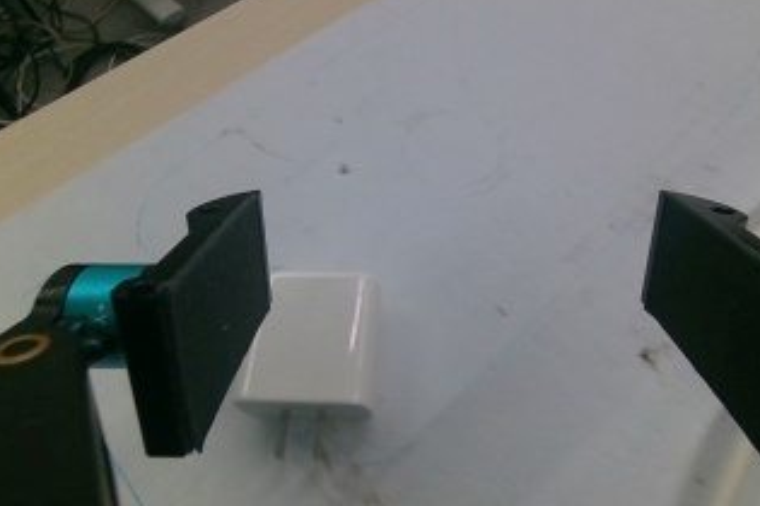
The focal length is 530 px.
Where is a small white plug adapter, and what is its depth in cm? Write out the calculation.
Position in the image: (310, 345)
Endpoints: (302, 410), (311, 273)
Span in the image = sqrt((311 - 302)^2 + (410 - 273)^2) = 137 px
True span: about 4.9 cm
Depth = focal length * true span / span in the image = 530 * 4.9 / 137 = 19.0 cm
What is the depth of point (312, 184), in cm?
25.2
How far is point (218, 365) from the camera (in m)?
0.081
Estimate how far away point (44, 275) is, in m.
0.232
